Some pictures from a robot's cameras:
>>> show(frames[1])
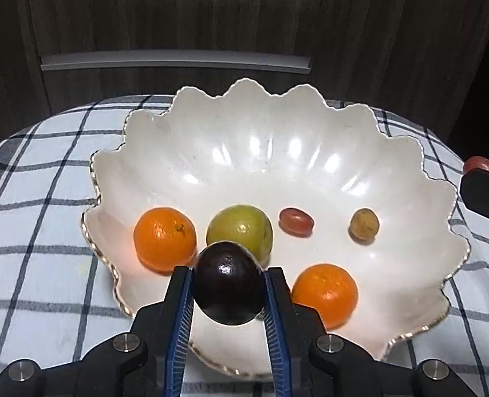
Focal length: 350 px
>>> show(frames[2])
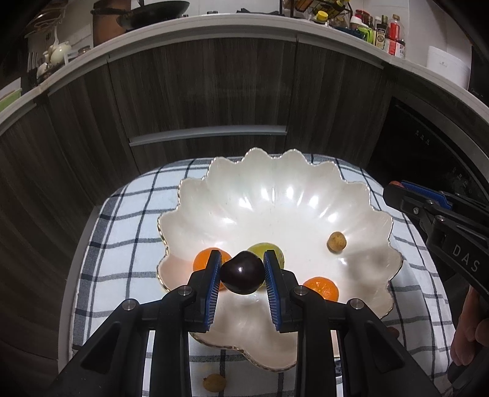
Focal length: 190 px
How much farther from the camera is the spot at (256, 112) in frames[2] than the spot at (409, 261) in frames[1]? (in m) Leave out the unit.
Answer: 0.311
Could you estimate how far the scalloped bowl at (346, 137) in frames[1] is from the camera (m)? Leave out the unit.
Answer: 0.336
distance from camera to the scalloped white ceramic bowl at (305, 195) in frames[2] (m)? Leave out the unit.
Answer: 0.284
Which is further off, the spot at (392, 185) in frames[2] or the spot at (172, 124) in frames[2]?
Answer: spot at (172, 124) in frames[2]
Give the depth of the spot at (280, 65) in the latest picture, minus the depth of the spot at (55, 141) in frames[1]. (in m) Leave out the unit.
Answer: 0.092
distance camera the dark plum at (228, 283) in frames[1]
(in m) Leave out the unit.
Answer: 0.110
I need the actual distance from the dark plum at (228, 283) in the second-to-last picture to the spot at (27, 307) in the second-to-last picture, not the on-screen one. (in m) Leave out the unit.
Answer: 0.198
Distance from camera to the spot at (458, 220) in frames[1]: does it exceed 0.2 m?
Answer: Yep
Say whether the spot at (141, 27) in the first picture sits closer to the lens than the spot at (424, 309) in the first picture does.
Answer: Nope
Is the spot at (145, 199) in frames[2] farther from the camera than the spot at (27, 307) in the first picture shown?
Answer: Yep
